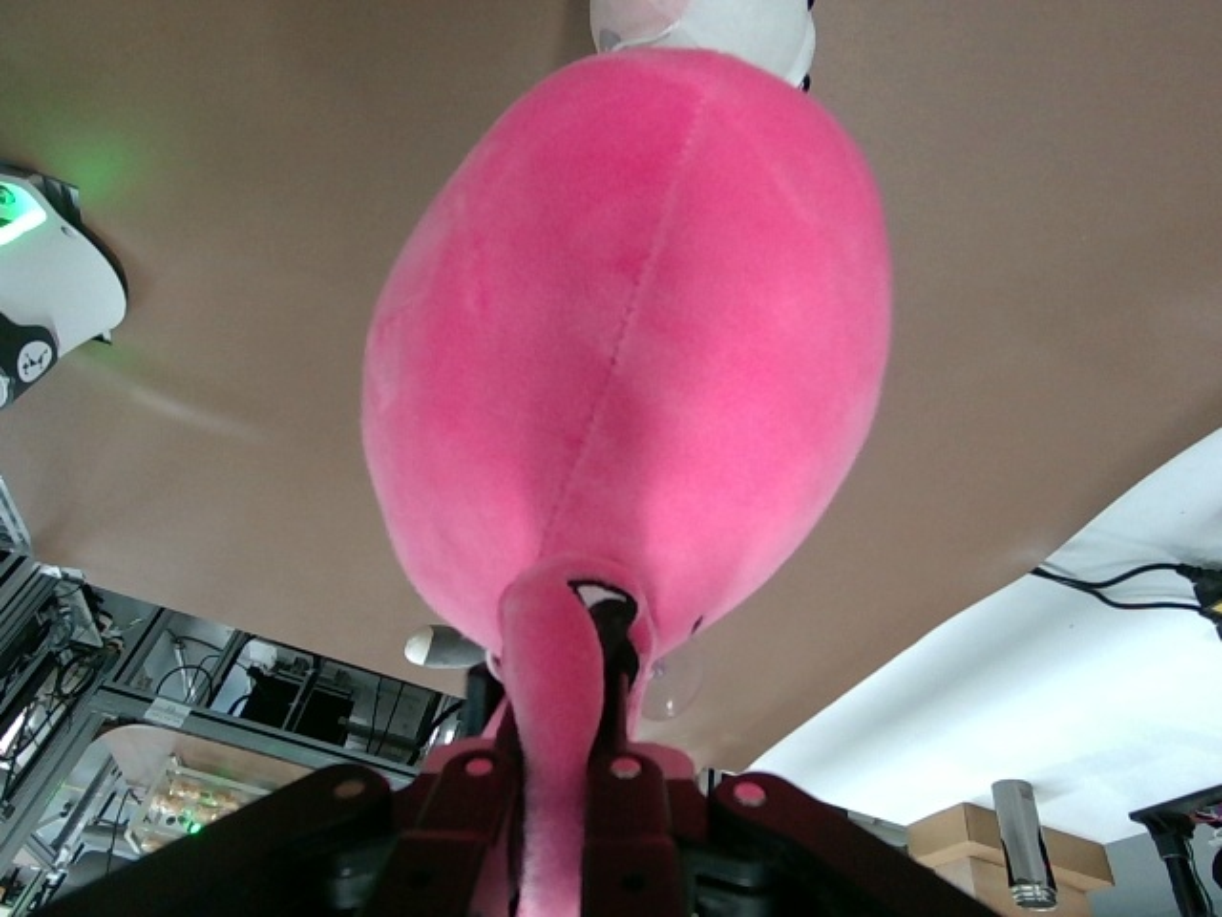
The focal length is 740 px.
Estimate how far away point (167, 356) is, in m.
0.752
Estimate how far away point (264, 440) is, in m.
0.830
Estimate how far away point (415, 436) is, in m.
0.171
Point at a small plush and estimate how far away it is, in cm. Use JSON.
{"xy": [625, 358], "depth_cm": 16.0}
